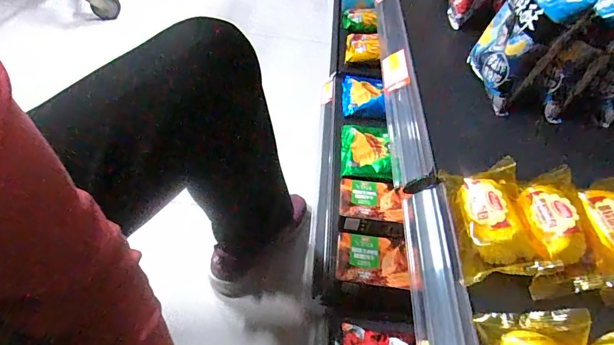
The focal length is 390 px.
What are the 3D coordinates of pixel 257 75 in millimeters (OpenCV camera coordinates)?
(-60, -116, 463)

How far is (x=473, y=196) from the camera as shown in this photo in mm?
345

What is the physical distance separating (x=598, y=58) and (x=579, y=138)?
107 mm

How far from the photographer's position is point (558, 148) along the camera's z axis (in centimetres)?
52.0

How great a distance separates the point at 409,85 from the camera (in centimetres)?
53.2

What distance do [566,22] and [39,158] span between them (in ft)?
1.661

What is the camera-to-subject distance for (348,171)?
2.683 feet

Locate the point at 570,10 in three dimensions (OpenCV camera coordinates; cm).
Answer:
(27.6, -17.0, 40.6)

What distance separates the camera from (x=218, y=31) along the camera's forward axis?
41.9 centimetres

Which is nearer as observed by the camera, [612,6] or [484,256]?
[484,256]

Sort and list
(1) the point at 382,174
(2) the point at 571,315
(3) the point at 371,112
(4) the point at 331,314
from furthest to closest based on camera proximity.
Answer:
(3) the point at 371,112 → (1) the point at 382,174 → (4) the point at 331,314 → (2) the point at 571,315

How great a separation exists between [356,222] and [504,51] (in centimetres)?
39.0

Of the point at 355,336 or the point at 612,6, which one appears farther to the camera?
the point at 355,336

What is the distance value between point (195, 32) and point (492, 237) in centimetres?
35.7

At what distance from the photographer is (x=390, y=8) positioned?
2.302ft

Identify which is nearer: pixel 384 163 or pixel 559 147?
pixel 559 147

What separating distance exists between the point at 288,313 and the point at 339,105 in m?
0.531

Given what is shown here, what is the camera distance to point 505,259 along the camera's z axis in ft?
1.059

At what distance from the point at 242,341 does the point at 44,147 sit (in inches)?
20.66

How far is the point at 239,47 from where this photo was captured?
0.429 m

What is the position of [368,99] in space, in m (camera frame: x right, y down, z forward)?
(0.152, -0.181, 0.957)

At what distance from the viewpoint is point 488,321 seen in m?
0.291

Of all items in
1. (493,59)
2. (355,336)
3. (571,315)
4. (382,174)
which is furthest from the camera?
(382,174)
